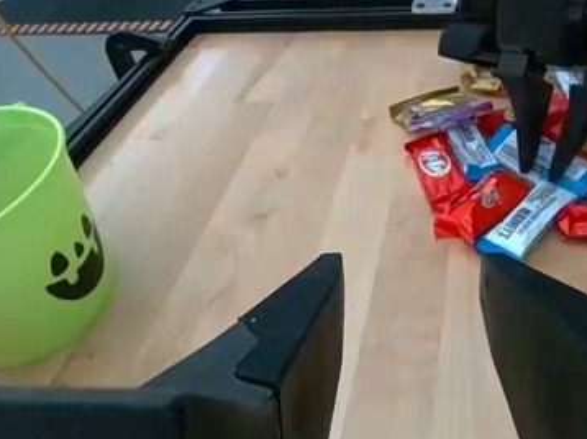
Q1. Is it left or right that the candy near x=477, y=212 needs to move in order to be horizontally centred in the image?
A1. Left.

Q2. From this view, does the candy appear narrower than 5 cm?
A2. Yes.

